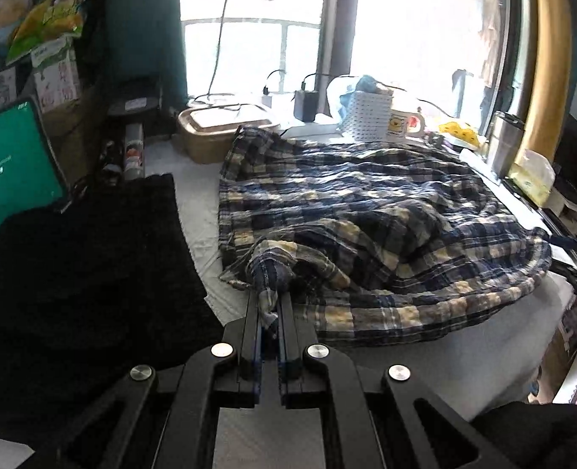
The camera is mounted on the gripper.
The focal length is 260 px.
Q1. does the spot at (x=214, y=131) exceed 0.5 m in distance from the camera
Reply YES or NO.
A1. NO

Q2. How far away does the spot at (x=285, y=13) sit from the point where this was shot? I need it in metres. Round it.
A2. It's roughly 1.47 m from the lens.

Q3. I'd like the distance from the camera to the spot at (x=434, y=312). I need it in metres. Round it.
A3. Roughly 0.16 m from the viewpoint.

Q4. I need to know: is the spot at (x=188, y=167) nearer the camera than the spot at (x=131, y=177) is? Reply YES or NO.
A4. NO

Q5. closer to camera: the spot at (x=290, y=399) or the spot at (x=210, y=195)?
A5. The nearer one is the spot at (x=290, y=399).

